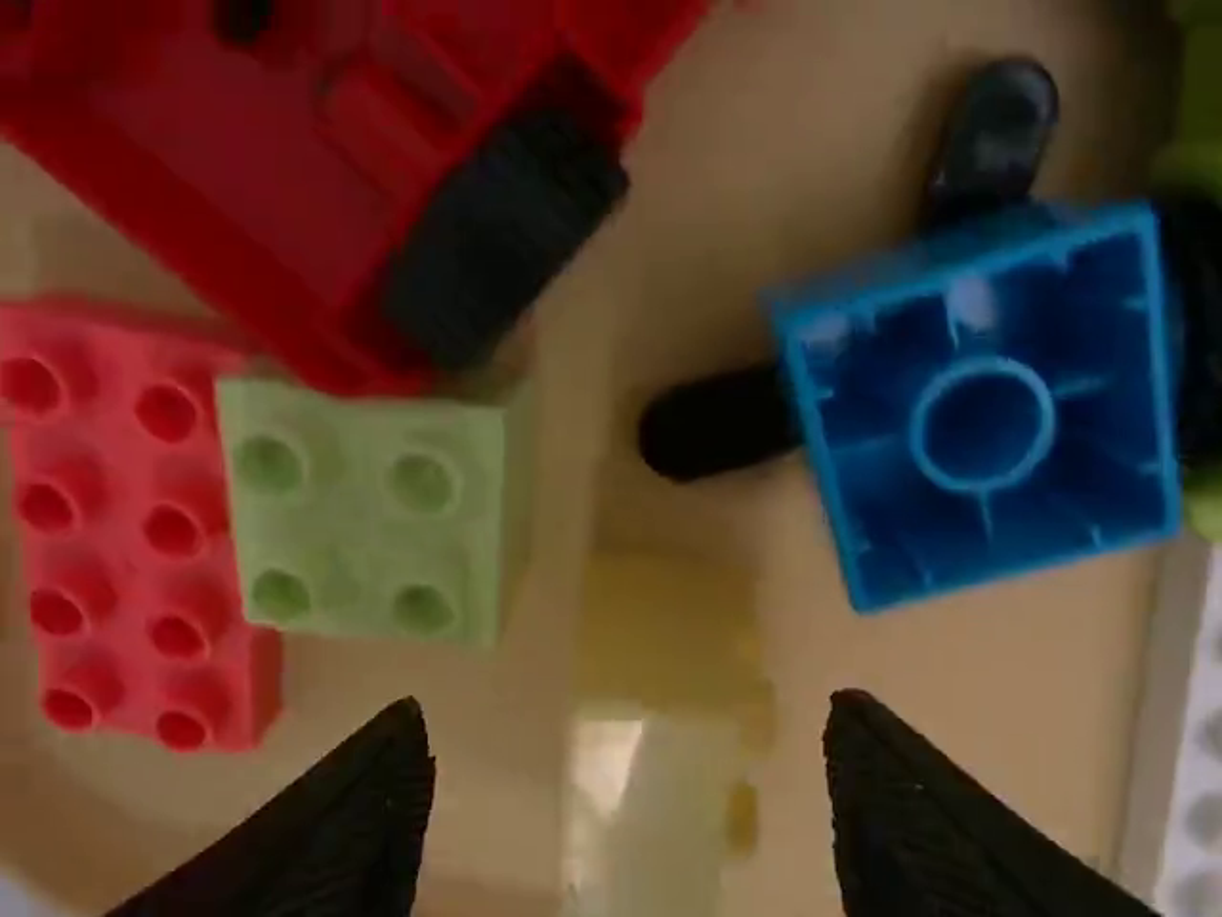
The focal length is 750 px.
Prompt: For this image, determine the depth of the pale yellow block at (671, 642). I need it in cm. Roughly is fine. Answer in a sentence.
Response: The camera is separated from the pale yellow block at (671, 642) by 9 centimeters.

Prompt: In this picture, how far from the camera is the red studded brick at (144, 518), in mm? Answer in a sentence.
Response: The estimated depth of the red studded brick at (144, 518) from the camera is 98 millimeters.

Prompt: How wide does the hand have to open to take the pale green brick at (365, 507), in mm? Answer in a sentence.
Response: The span of the pale green brick at (365, 507) from edge to edge is 32 millimeters.

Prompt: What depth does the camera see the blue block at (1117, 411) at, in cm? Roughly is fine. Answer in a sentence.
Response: The blue block at (1117, 411) lies at roughly 7 centimeters from the camera.

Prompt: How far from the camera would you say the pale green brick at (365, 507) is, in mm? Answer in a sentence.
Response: The pale green brick at (365, 507) has a depth from the camera of 87 millimeters.

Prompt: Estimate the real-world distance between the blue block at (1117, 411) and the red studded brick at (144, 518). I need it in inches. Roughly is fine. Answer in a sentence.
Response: Between the blue block at (1117, 411) and the red studded brick at (144, 518), the distance is 5 inches.

